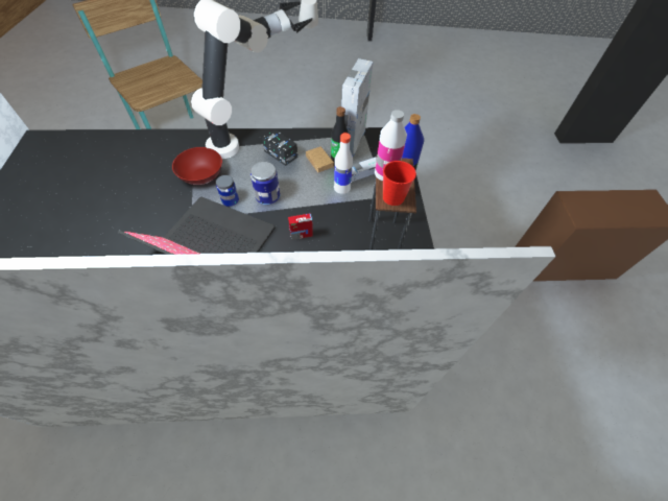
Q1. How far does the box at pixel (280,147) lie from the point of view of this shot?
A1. 138 cm

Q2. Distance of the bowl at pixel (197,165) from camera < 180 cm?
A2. yes

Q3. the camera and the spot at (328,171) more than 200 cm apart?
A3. no

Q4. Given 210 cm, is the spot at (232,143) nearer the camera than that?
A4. yes

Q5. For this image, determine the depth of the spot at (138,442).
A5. 155 cm

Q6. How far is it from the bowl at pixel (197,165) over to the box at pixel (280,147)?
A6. 32 cm

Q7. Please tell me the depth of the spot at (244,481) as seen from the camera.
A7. 148 cm

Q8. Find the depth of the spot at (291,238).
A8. 122 cm

